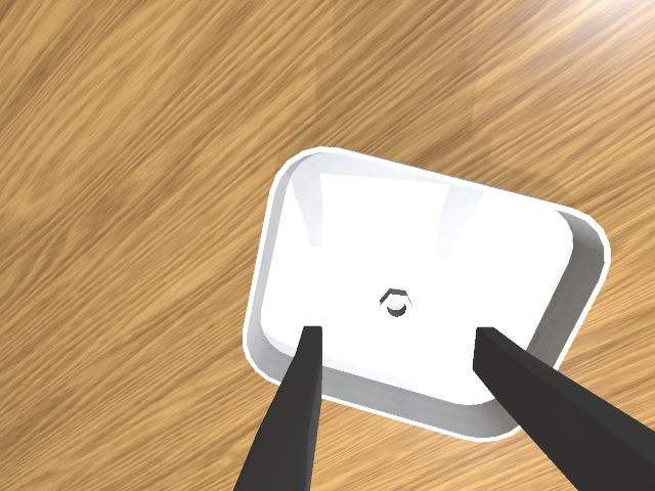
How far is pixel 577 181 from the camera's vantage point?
0.693ft

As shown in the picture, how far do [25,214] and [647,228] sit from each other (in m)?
0.429

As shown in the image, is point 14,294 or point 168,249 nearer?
point 168,249

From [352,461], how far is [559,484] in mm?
162

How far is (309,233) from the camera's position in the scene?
0.237 metres

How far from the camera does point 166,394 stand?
0.965 ft

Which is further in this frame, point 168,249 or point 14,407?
point 14,407

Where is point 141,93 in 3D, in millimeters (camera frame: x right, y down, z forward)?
(-122, -100, 227)

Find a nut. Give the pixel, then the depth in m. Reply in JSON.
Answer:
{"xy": [396, 313], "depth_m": 0.240}

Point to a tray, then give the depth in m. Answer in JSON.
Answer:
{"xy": [443, 270], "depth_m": 0.233}

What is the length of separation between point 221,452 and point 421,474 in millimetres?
171

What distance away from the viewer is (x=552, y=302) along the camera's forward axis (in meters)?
0.228

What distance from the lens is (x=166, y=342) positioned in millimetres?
279

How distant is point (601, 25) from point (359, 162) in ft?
0.486

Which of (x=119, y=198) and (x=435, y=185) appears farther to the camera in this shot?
(x=119, y=198)

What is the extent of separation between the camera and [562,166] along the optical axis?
210mm

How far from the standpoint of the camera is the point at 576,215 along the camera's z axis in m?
0.185

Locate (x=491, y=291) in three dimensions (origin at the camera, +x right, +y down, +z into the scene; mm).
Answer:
(111, 31, 233)

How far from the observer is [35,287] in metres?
0.280
